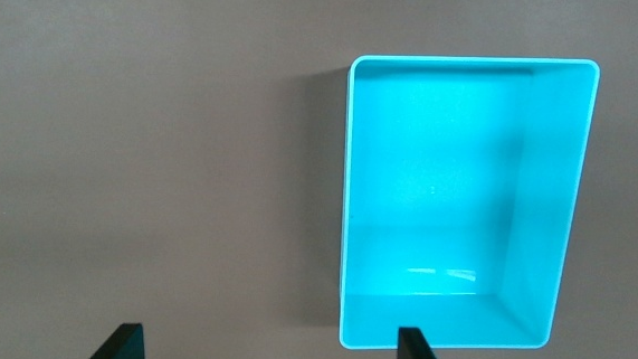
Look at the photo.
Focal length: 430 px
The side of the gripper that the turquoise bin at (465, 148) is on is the right.
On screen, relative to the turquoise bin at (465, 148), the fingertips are lower.
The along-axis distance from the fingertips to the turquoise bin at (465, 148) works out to 37.1 centimeters.
